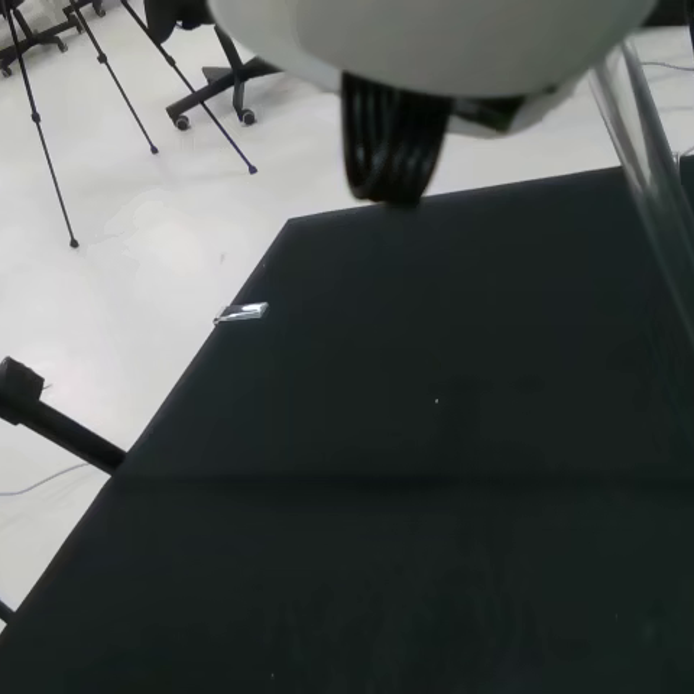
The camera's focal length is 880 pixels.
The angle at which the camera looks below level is 33°.
